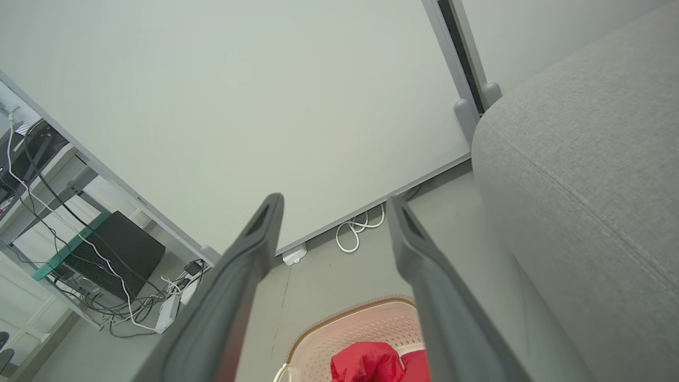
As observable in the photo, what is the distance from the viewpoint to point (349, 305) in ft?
2.287

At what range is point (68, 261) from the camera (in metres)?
1.297

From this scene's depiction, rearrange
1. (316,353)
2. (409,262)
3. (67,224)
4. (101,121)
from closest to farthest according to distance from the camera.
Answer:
(409,262) < (316,353) < (101,121) < (67,224)

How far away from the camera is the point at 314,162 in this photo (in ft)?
2.494

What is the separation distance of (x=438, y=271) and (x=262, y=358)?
0.833 m

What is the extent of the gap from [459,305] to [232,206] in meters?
0.862

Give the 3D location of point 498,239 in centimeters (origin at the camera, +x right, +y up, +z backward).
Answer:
(37.9, -11.8, -59.9)

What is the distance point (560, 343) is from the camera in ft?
1.328

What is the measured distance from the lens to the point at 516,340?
44.3cm

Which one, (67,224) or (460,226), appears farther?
(67,224)

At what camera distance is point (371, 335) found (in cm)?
52.0

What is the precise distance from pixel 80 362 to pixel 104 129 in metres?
1.596

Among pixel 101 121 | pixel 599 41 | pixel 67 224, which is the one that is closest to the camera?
pixel 599 41

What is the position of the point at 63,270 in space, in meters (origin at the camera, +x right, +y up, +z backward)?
(-1.467, -0.439, -1.318)

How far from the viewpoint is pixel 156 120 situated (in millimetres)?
685

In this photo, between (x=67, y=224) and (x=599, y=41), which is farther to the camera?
(x=67, y=224)

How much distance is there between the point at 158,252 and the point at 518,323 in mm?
2325

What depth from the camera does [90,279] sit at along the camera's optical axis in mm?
1365

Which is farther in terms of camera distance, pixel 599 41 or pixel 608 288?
pixel 599 41

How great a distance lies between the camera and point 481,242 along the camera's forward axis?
619 mm

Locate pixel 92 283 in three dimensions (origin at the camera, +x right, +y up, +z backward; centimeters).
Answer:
(-137.8, -53.2, -139.8)

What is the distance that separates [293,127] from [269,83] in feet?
0.407

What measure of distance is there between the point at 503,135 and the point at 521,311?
35.0 cm
